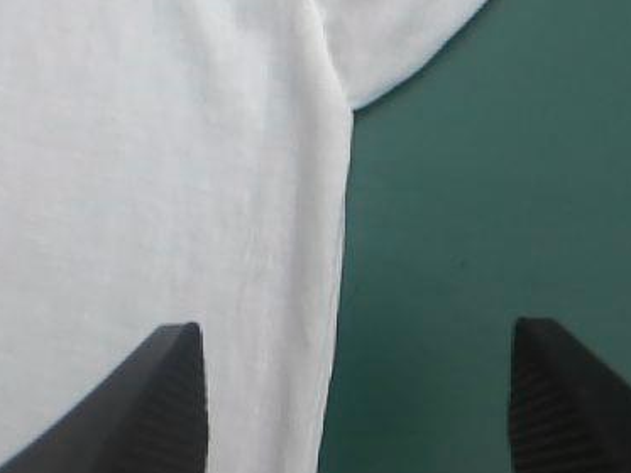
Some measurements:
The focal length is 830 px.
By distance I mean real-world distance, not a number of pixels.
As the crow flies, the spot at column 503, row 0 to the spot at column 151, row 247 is 6 in.
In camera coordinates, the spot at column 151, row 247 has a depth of 11 in.
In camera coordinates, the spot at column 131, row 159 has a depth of 11 in.
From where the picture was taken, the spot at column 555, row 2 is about 12 in away.
